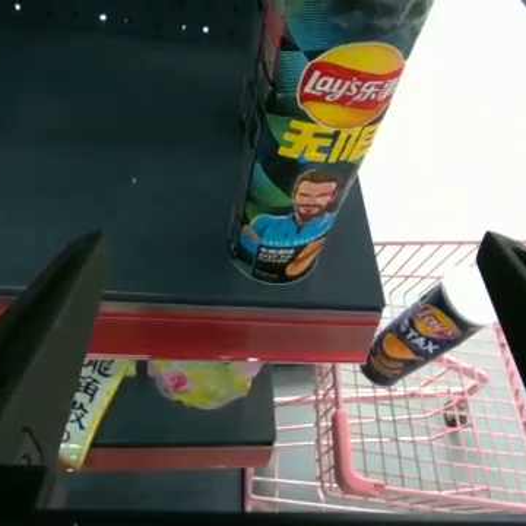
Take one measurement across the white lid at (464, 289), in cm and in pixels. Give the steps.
True size: about 6.1 cm
Endpoints: (456, 267), (478, 323)
Size in the image = sqrt((478 - 456)^2 + (323 - 267)^2) = 60 px
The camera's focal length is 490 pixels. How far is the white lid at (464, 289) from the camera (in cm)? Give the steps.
Depth = focal length * true size / size in the image = 490 * 6.1 / 60 = 49.8 cm
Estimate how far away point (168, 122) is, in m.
0.411
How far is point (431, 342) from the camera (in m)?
0.546
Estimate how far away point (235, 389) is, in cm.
66.3
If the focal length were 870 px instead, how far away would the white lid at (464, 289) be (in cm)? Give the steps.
Depth = focal length * true size / size in the image = 870 * 6.1 / 60 = 88.5 cm
